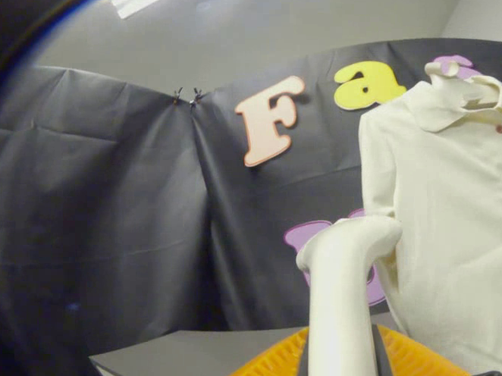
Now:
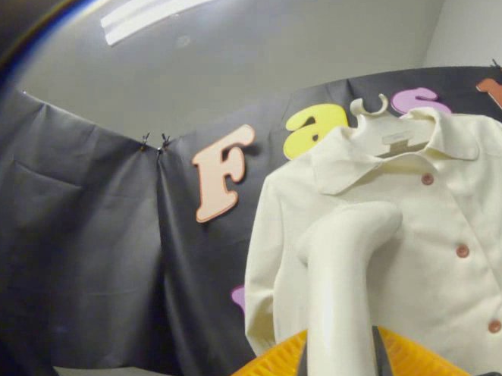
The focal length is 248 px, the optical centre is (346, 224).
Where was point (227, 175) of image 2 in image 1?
[277, 121]
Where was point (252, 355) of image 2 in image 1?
[303, 297]
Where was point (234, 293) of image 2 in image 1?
[288, 235]
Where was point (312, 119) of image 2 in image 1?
[359, 73]
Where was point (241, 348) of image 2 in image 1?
[291, 293]
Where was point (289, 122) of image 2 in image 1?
[337, 75]
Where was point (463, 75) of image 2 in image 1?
[493, 48]
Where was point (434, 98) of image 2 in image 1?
[470, 65]
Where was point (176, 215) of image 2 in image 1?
[216, 164]
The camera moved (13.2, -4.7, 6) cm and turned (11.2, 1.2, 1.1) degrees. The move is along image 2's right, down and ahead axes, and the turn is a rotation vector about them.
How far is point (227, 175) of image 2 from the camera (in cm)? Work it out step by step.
Match in image 1: (277, 121)
Lens distortion: too large to triangulate
Estimated depth ≈ 73.2 cm
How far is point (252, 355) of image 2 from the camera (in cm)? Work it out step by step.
Match in image 1: (303, 297)
Lens distortion: too large to triangulate
Estimated depth ≈ 58.1 cm
